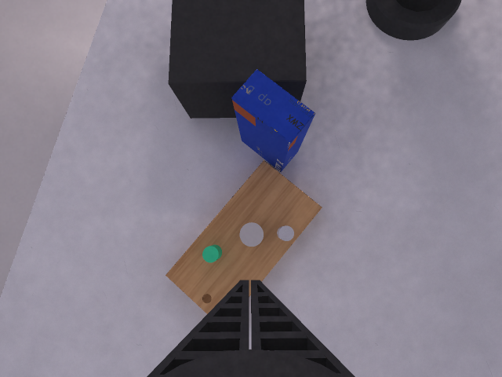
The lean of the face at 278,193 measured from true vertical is 90°.
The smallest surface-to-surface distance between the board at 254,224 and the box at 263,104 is 0.2 inches.
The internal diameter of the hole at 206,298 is 0.3 inches.
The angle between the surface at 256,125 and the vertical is 0°.
